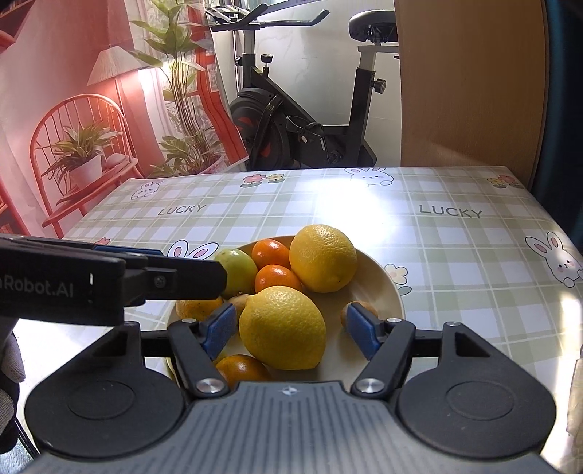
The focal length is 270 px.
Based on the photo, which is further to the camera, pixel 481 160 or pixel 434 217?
pixel 481 160

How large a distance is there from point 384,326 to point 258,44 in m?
1.557

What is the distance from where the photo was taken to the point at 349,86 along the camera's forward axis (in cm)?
112.3

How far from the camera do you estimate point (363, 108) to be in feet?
2.775

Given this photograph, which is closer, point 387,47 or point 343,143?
point 387,47

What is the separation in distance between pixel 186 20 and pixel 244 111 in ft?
1.777

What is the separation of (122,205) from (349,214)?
17.64 inches

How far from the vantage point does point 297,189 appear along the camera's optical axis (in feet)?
1.327

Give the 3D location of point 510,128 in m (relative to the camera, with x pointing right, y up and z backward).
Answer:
(0.404, 0.206, -0.343)

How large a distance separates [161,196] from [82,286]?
457mm

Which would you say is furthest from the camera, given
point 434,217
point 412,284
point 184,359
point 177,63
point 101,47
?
point 177,63

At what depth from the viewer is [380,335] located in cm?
8.9

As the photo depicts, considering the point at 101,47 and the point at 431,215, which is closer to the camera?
the point at 431,215

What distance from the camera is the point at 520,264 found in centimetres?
20.9

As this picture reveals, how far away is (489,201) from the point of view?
30.4cm

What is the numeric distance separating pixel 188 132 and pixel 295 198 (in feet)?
3.058

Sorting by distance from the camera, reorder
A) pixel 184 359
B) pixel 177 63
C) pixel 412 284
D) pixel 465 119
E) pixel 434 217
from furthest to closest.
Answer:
pixel 177 63, pixel 465 119, pixel 434 217, pixel 412 284, pixel 184 359

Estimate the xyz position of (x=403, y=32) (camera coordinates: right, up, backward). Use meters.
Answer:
(0.219, 0.400, -0.372)

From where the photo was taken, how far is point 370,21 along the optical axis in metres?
0.553

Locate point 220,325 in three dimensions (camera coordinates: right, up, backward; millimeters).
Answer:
(-28, -34, -104)

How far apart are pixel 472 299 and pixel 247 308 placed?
0.625 feet

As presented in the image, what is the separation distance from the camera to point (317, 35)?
102.1cm

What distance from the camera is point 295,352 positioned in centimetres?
13.6
